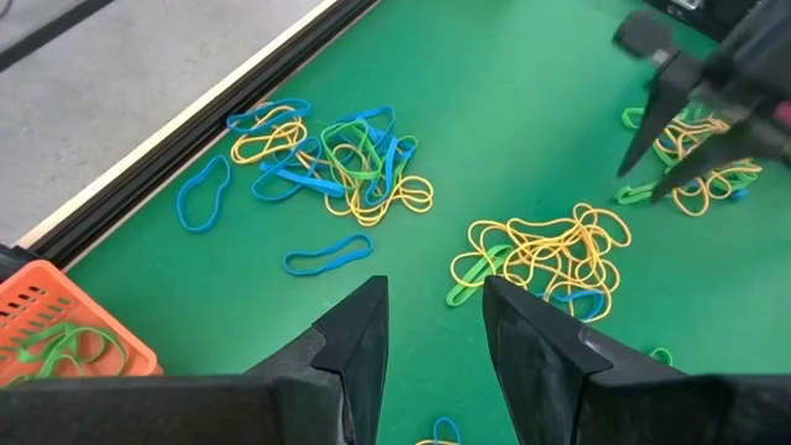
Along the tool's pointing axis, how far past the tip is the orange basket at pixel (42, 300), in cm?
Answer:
14.5 cm
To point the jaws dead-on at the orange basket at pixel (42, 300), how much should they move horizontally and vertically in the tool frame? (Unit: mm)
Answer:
left 260 mm, then down 88 mm
